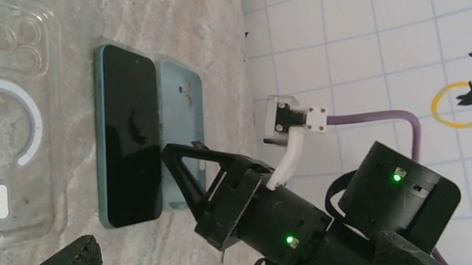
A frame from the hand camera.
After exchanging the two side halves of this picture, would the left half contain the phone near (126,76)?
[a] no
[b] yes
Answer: [a]
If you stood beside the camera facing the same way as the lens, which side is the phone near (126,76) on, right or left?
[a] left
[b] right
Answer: [a]
